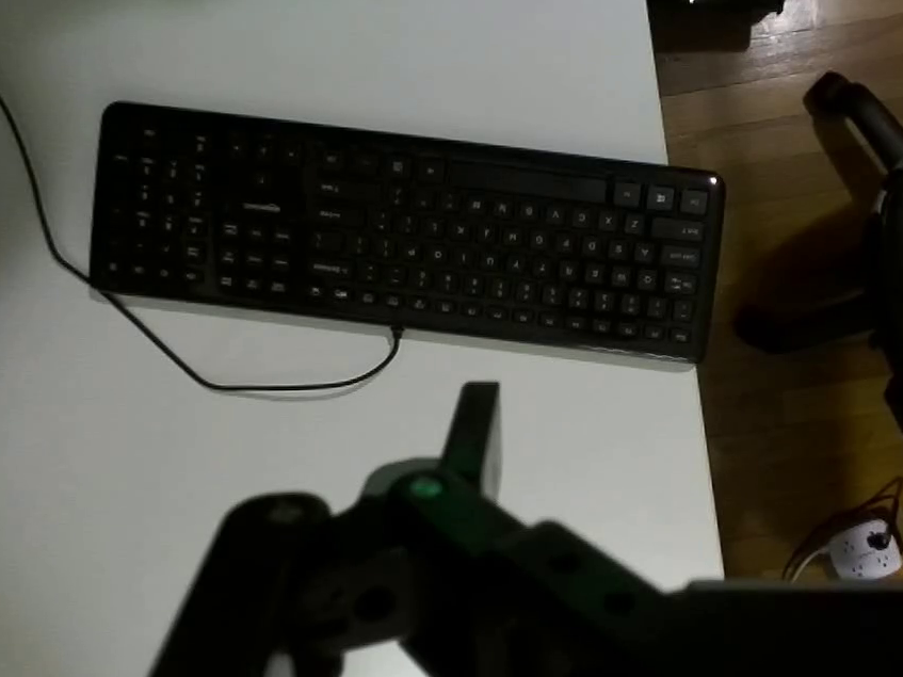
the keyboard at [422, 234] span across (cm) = 13
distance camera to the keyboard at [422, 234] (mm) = 549
